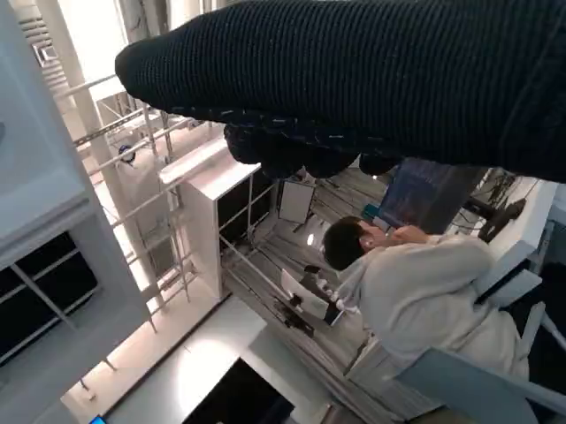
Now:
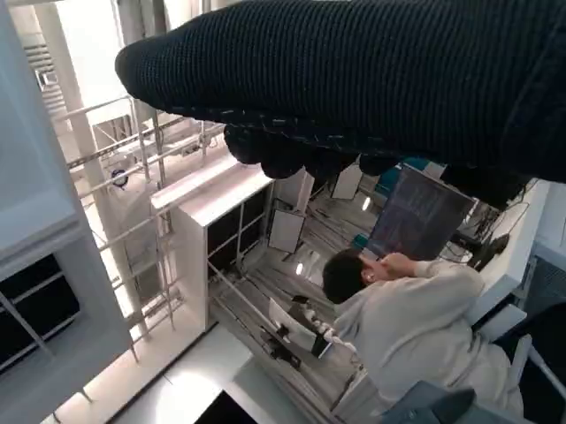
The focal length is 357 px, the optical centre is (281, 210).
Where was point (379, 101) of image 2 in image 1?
on the gripper
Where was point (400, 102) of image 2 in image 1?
on the gripper
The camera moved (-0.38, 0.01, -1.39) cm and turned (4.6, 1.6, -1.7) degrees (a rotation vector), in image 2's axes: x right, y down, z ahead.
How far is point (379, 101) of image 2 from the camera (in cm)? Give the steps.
In image 1: it moves with the camera, so can't triangulate
Depth ≈ 6.2 cm
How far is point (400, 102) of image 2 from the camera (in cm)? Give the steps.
In image 1: it moves with the camera, so can't triangulate
Depth ≈ 6.1 cm
